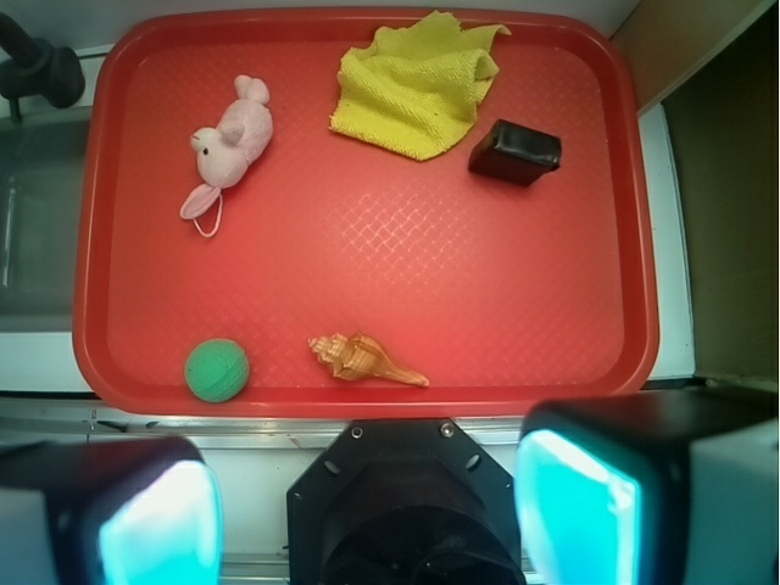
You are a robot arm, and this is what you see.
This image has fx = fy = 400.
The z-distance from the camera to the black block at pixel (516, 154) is 10.3 inches.
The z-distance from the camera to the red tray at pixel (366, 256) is 11.5 inches.
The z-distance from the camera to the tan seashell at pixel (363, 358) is 10.1 inches.
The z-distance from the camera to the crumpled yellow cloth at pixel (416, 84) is 11.3 inches.
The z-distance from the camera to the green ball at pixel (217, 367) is 9.6 inches.
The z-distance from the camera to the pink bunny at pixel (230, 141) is 10.4 inches.
